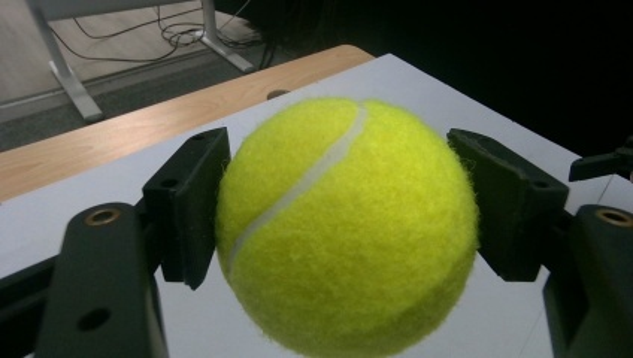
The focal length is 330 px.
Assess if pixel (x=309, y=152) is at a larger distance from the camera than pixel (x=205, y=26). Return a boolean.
False
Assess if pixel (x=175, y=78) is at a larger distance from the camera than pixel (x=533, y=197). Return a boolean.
True
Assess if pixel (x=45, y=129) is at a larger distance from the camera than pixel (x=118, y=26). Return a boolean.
False
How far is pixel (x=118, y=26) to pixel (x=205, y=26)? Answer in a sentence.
A straight line from pixel (x=118, y=26) to pixel (x=205, y=26) would be 0.6 metres long.
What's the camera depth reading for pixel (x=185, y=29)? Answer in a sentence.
In this image, the depth of pixel (x=185, y=29) is roughly 2.1 metres.
